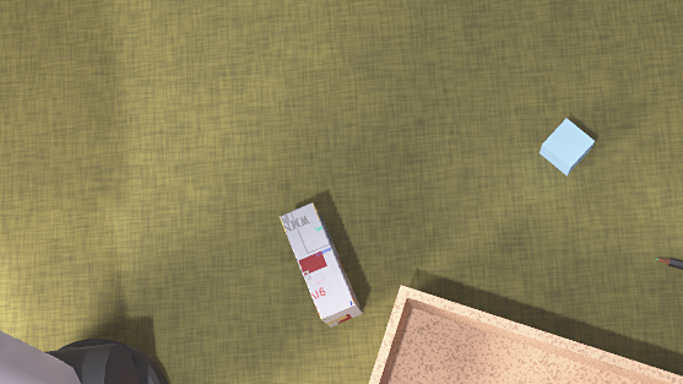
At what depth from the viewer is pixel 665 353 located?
861 millimetres

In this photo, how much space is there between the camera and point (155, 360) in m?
0.902

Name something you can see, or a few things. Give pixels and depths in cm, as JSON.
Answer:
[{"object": "box", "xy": [320, 265], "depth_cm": 83.2}, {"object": "block", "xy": [567, 146], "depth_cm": 87.5}]

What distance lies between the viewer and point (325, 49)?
947mm

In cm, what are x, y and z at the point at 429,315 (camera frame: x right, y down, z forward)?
(7.4, 10.4, 88.3)

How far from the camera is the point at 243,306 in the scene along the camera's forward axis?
0.904m

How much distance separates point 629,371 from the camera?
79.7 cm

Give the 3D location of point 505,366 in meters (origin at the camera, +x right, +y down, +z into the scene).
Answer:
(0.135, 0.143, 0.868)

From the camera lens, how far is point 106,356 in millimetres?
766

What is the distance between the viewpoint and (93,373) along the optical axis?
75.3cm

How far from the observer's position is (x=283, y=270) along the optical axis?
0.907 metres
